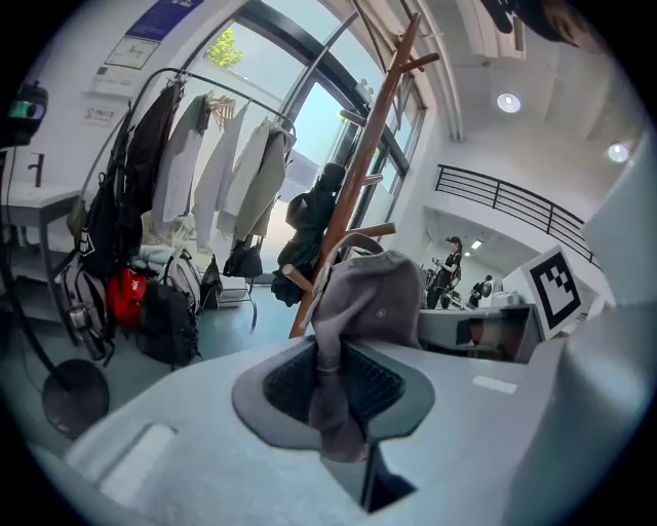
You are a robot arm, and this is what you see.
Which is more close to camera, pixel (x=277, y=324) or pixel (x=448, y=157)?
Answer:
Pixel (x=277, y=324), I think.
What is the depth value of pixel (x=286, y=254) (metres)?
Answer:
Its depth is about 0.3 m.
Depth ordering question: pixel (x=187, y=235) in front of pixel (x=376, y=172) relative to the camera?
Answer:
yep
